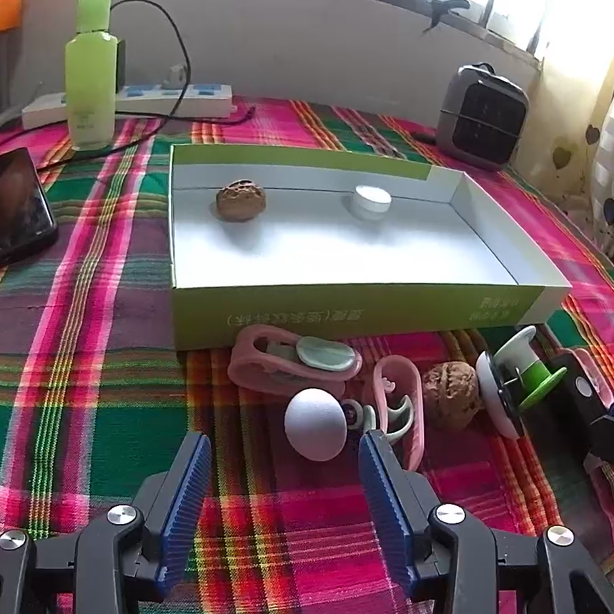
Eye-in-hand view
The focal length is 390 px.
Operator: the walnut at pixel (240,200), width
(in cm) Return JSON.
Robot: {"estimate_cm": 3.0}
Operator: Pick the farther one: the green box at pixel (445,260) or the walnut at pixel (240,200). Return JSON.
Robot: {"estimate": "green box"}
